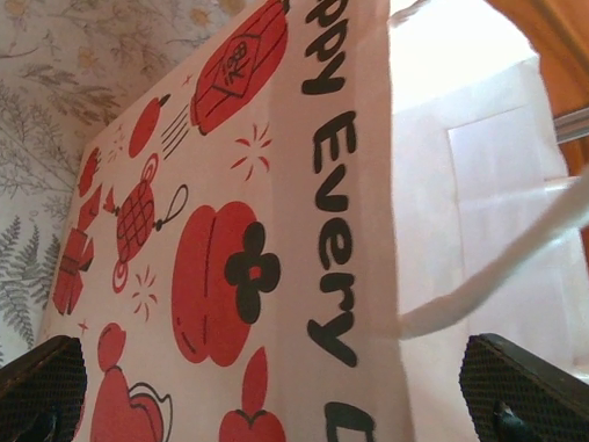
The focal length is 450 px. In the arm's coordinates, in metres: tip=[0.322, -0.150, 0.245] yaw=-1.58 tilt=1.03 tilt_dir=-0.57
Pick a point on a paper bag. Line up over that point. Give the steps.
Paper bag: pixel (225, 289)
Going straight down, the gripper lands at: (5, 363)
Offset right in the picture ≈ 0.019 m
Offset up in the picture ≈ 0.021 m
Picture right, in the arm's axes = (cos(yaw), sin(yaw)) = (cos(-1.58), sin(-1.58)) = (-0.009, -1.000)
Picture up, in the arm's axes = (-sin(yaw), cos(yaw)) = (1.000, -0.009)
Move = offset right * picture right + offset up * picture up = 0.019 * (-0.009, -1.000) + 0.021 * (1.000, -0.009) = (0.021, -0.019) m
New position = tip + move = (0.322, -0.150) + (0.021, -0.019) = (0.343, -0.169) m
Length of the move = sqrt(0.021^2 + (-0.019)^2) = 0.028 m
Lined up before moving (within 0.02 m)? 0.028 >= 0.02, so no
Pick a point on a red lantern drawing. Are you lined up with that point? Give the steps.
Red lantern drawing: pixel (135, 222)
Going straight down, the gripper lands at: (5, 363)
Offset right in the picture ≈ 0.017 m
Offset up in the picture ≈ 0.061 m
Picture right, in the arm's axes = (cos(yaw), sin(yaw)) = (cos(-1.58), sin(-1.58)) = (-0.009, -1.000)
Picture up, in the arm's axes = (-sin(yaw), cos(yaw)) = (1.000, -0.009)
Move = offset right * picture right + offset up * picture up = 0.017 * (-0.009, -1.000) + 0.061 * (1.000, -0.009) = (0.061, -0.018) m
New position = tip + move = (0.322, -0.150) + (0.061, -0.018) = (0.383, -0.168) m
Length of the move = sqrt(0.061^2 + (-0.018)^2) = 0.064 m
Lined up (within 0.02 m)? 0.064 >= 0.02, so no
